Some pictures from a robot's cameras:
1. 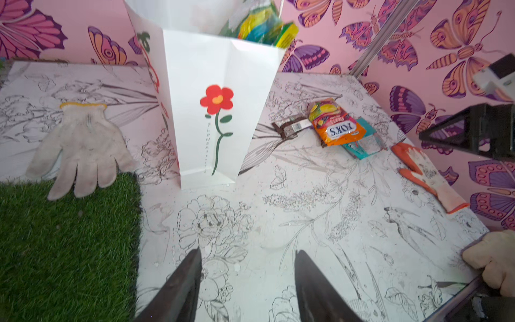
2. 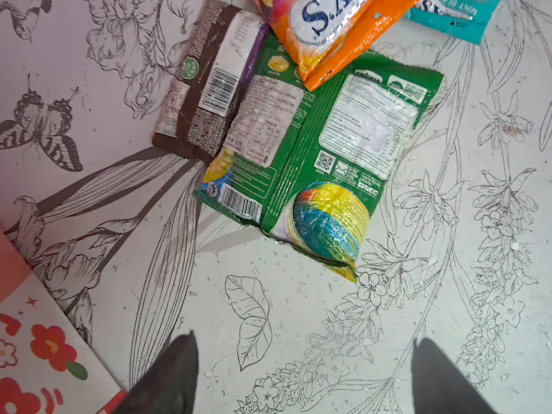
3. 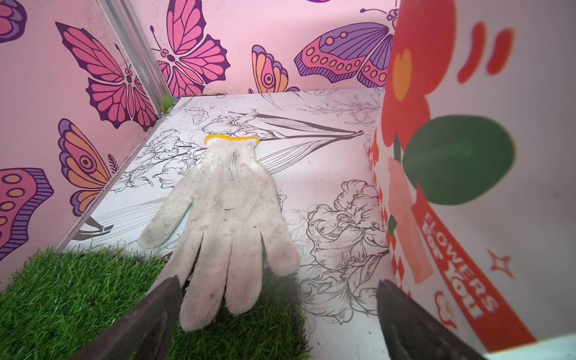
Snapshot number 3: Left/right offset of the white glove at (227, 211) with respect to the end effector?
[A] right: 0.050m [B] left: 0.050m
[B]
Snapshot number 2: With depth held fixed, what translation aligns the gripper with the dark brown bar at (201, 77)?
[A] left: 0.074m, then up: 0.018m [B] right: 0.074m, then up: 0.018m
[A]
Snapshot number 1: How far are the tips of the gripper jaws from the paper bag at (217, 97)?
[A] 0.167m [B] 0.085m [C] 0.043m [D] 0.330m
[A]
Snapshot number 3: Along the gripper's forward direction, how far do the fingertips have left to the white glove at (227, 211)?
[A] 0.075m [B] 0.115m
[B]
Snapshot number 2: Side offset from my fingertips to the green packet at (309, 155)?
Right: 0.008m
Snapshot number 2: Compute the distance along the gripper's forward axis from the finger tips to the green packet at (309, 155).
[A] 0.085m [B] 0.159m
[B]
